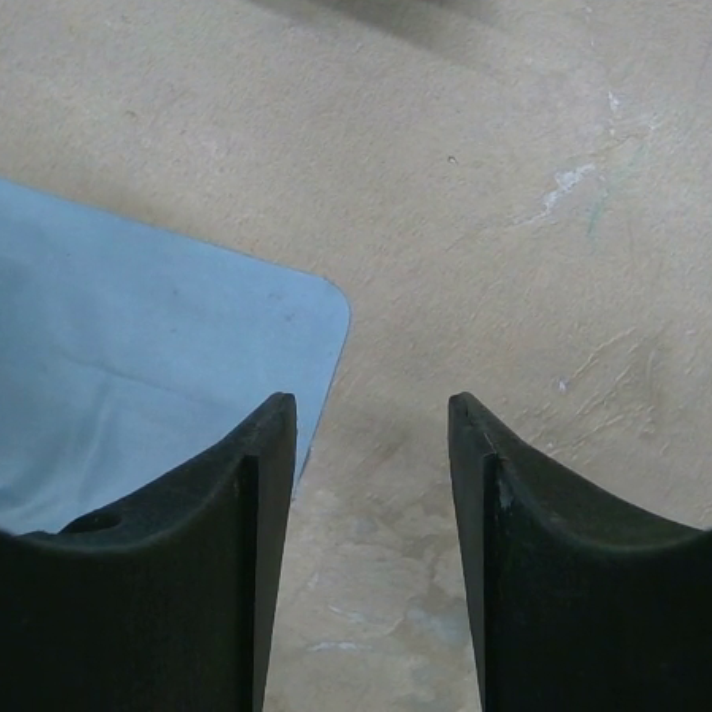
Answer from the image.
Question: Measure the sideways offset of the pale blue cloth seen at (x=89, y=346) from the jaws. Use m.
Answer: left: 0.092 metres

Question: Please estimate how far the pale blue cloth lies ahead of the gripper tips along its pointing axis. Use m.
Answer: 0.043 metres

